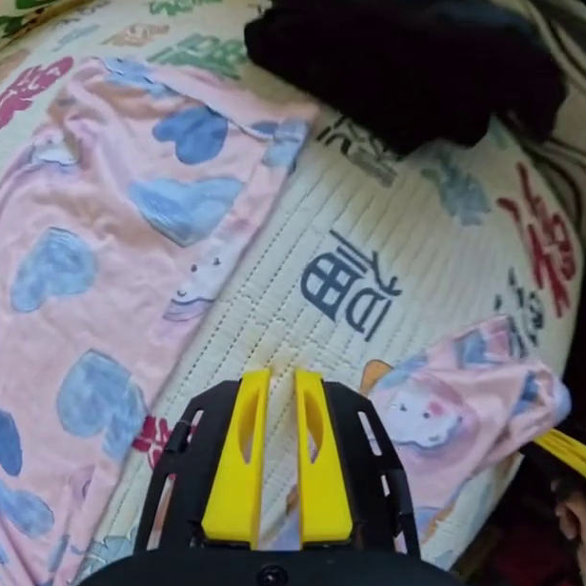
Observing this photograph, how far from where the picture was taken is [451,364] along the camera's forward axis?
23.3 centimetres

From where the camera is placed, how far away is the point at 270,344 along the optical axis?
0.20 metres

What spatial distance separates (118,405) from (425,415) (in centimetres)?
26.8

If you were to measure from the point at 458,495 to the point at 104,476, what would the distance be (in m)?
0.37

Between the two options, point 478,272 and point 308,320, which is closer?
point 308,320

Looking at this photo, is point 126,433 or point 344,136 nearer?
point 126,433

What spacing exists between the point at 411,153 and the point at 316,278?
0.624 ft

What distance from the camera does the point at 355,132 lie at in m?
0.26

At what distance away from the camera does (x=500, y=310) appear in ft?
0.86

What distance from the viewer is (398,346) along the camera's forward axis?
22.3 centimetres

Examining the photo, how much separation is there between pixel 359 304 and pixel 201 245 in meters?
0.14

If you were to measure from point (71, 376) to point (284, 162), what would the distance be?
25.2 cm

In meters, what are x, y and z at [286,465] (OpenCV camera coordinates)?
(-0.004, 0.137, 0.185)

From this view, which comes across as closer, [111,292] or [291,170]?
[111,292]

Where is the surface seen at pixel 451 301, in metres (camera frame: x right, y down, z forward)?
(0.157, 0.001, 0.245)

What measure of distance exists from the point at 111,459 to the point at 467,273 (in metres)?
0.38

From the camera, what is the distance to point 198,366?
0.608ft

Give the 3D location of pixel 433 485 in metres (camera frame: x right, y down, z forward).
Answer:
(0.149, 0.184, 0.202)

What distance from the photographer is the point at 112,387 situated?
0.17m

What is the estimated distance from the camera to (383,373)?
216 millimetres

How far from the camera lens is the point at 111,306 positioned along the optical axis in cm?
17.9
